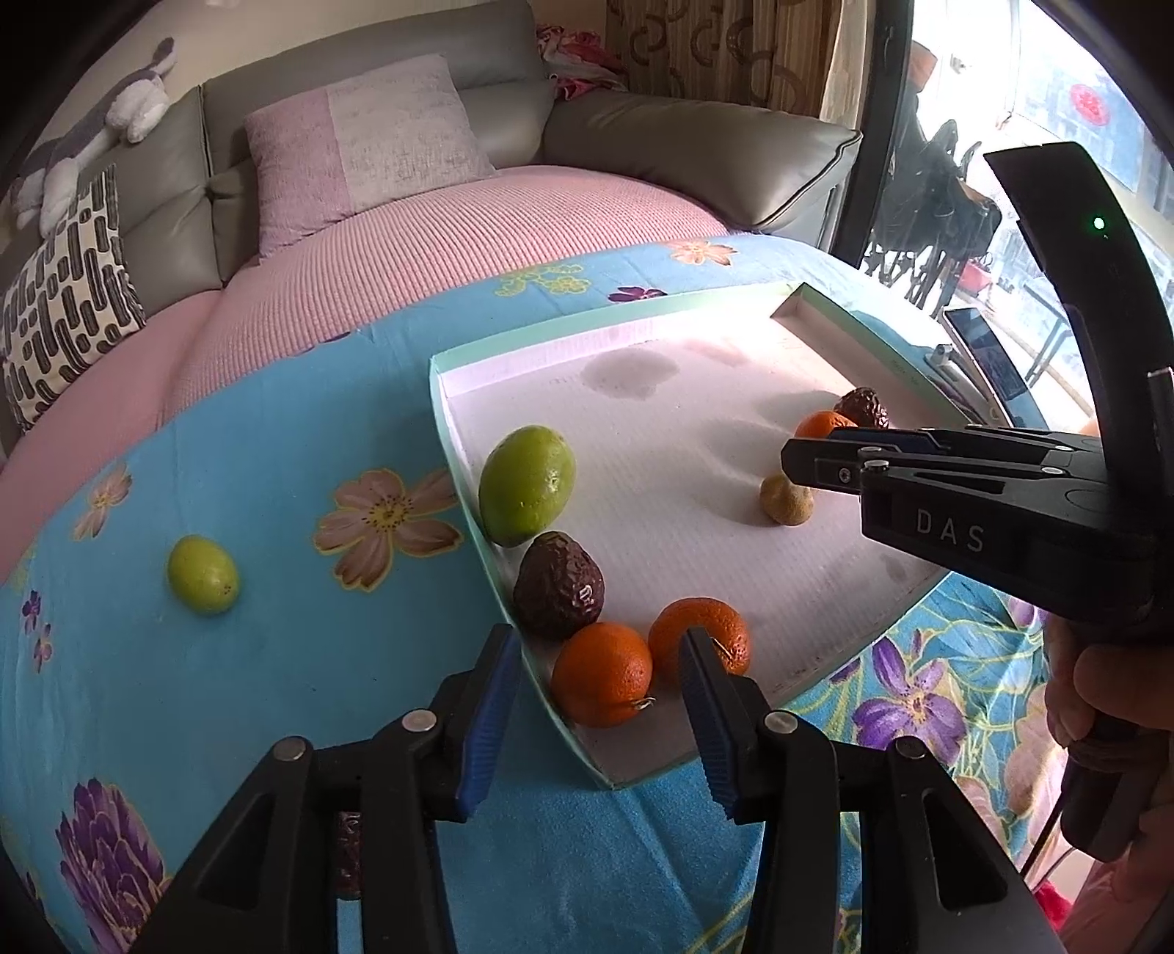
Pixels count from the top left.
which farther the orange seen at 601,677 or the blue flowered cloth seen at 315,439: the blue flowered cloth
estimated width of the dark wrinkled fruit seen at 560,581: 0.031 metres
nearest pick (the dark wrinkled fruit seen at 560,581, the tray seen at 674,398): the dark wrinkled fruit
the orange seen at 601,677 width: 0.031 metres
